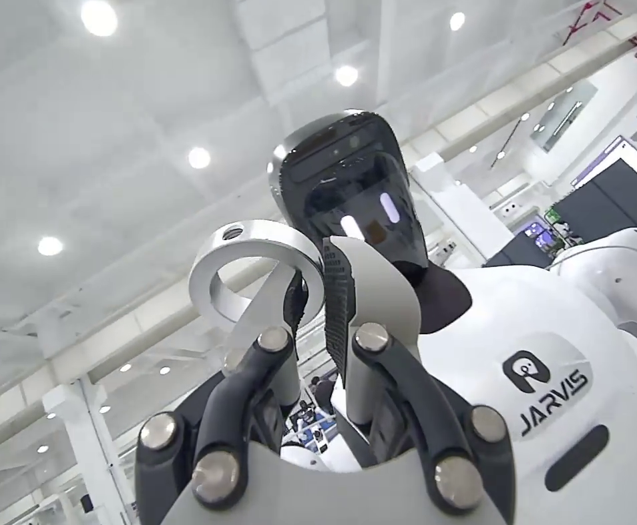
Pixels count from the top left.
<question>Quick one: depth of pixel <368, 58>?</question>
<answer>around 336.6 centimeters</answer>
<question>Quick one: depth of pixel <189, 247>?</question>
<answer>around 427.3 centimeters</answer>
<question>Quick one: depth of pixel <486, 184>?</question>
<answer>around 593.2 centimeters</answer>
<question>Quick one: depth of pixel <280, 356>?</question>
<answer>around 8.6 centimeters</answer>
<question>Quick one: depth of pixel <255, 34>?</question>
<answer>around 269.2 centimeters</answer>
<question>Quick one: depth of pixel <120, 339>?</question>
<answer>around 426.3 centimeters</answer>
